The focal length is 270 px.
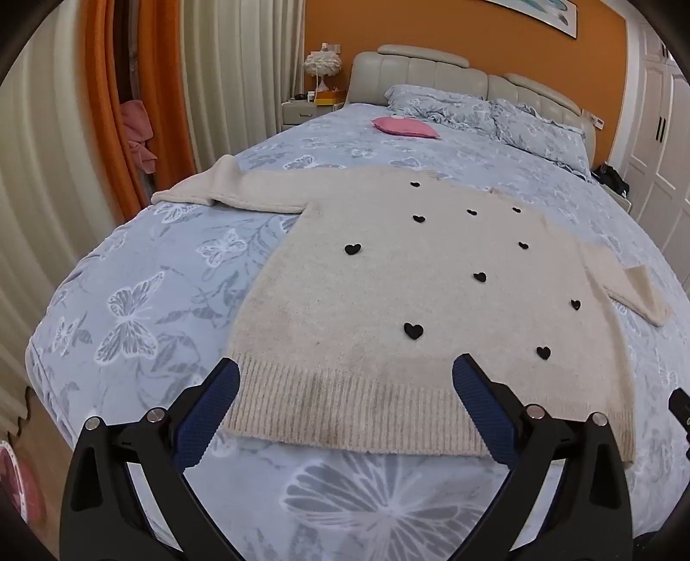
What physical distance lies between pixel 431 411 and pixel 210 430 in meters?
0.18

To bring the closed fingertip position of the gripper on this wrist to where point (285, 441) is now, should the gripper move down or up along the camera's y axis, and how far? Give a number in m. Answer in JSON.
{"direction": "down", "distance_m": 0.089}

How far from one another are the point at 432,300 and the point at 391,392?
12.1cm

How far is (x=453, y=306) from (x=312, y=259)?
6.99 inches

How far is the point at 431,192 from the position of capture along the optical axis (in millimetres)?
487

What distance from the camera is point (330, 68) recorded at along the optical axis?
150.5cm

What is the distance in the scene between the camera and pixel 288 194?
0.45 meters

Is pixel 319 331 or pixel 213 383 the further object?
pixel 319 331

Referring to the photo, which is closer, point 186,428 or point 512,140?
point 186,428

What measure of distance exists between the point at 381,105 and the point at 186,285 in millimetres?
1709

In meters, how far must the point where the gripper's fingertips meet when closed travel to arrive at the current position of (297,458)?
0.11

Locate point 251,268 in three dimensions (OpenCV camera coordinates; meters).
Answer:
(-0.113, -0.016, 0.311)

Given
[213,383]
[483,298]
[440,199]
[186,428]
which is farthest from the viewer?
[440,199]

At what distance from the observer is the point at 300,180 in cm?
49.3

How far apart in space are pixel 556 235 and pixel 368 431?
539 millimetres

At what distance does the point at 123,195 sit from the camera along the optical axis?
74.6 cm

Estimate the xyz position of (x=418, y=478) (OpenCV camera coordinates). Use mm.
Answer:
(57, 150, 155)

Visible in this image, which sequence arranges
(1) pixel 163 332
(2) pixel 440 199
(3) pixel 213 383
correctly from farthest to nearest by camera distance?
1. (2) pixel 440 199
2. (1) pixel 163 332
3. (3) pixel 213 383

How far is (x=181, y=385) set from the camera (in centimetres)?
19.8

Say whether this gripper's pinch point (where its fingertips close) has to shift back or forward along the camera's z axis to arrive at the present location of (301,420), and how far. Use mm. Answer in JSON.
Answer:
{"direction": "forward", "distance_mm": 58}

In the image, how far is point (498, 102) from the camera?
1090 millimetres

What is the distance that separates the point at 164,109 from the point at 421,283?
1.32 metres

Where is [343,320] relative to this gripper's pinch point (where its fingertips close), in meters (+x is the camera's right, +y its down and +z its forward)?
(0.000, 0.004, 0.133)

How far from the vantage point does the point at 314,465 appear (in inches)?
6.40

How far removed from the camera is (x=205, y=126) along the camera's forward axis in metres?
1.01

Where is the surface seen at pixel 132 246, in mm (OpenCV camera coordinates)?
(-356, -58, 340)
